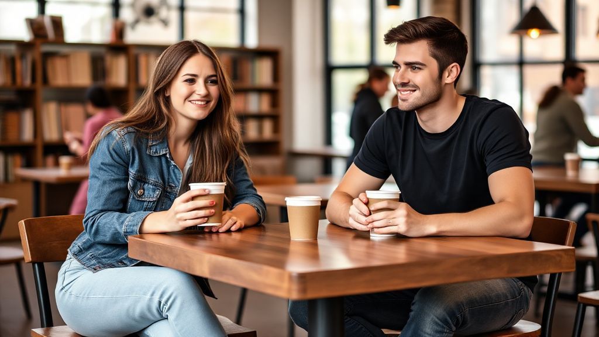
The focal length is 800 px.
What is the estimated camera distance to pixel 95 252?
212 cm

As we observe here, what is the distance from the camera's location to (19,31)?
804cm

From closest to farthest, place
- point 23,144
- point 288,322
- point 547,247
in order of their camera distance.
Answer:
point 547,247, point 288,322, point 23,144

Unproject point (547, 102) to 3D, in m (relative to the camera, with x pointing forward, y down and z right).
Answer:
(6.03, -0.49, 1.86)

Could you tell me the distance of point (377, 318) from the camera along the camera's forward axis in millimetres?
2139

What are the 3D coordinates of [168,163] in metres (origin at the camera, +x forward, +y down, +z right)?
(2.22, -0.01, -0.36)

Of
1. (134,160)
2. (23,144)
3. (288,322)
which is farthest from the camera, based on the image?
(23,144)

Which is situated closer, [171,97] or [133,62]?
[171,97]

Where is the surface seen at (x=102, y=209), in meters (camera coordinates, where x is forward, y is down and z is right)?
(2.08, 0.11, -0.51)

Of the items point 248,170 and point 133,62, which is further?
point 133,62

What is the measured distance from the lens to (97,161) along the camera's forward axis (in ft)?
6.98

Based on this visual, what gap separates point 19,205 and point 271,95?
10.2 ft

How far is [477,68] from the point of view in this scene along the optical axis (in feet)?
29.3

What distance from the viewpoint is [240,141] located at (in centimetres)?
247

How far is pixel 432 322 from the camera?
73.3 inches

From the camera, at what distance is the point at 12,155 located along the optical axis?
7625 mm

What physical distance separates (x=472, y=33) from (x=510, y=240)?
7359 millimetres

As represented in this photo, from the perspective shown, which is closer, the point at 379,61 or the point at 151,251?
the point at 151,251

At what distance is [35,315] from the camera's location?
14.3ft

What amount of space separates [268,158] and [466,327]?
730cm

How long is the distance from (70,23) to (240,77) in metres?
1.91

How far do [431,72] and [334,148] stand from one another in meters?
6.80

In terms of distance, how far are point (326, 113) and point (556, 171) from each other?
16.9ft
